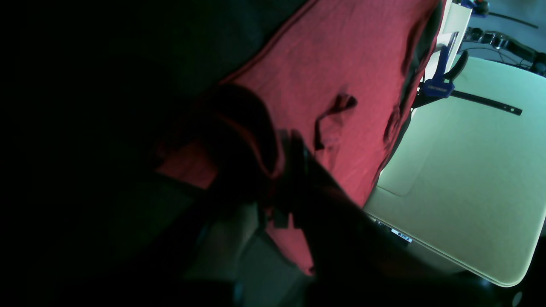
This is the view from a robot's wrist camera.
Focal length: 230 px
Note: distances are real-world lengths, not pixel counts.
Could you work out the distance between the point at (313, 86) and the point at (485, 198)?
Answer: 74.1cm
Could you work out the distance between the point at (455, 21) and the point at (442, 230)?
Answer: 53.8cm
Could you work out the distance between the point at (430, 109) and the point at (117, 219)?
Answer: 91.7cm
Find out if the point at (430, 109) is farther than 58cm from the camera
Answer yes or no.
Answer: yes
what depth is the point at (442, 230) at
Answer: 65.8cm
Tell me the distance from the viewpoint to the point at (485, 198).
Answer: 64.8cm
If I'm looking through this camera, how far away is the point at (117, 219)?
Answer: 10.6cm
